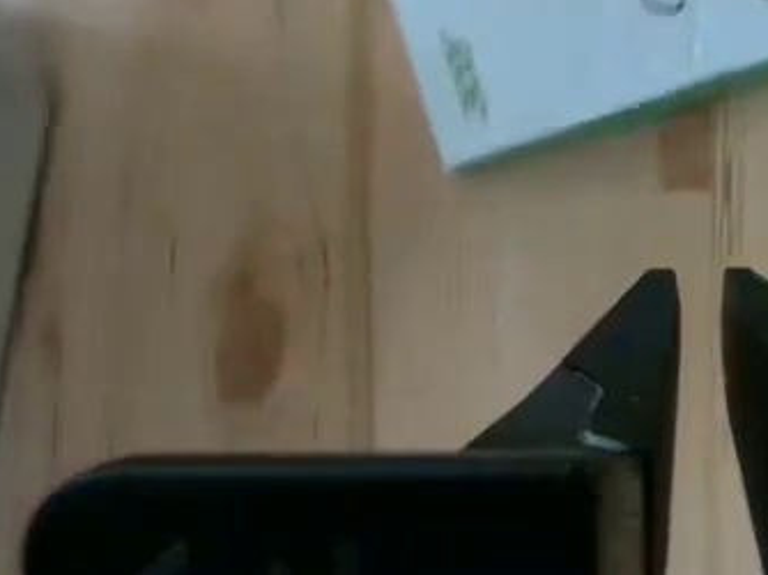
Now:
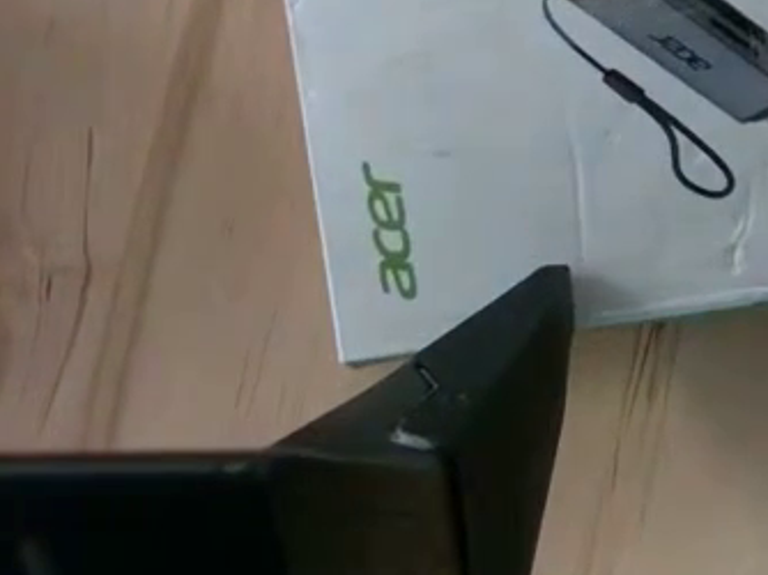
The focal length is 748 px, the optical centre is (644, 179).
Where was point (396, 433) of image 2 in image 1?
on the gripper
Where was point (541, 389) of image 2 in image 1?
on the gripper
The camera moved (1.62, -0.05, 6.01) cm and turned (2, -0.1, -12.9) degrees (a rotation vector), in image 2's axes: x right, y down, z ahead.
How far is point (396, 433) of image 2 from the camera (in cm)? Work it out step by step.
In image 1: it moves with the camera, so can't triangulate
Estimated depth ≈ 6.2 cm
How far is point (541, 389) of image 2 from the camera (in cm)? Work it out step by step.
In image 1: it moves with the camera, so can't triangulate
Estimated depth ≈ 8.7 cm
